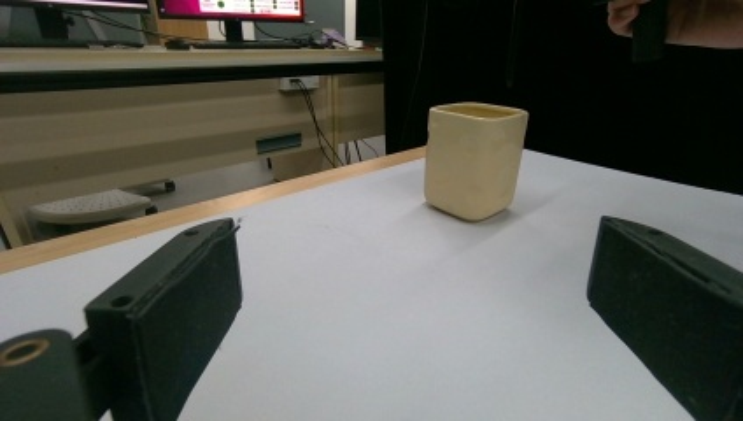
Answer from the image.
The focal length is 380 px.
- the cup @ (475, 130) observed depth: 35.6 cm
- width across the cup @ (475, 130): 9.4 cm
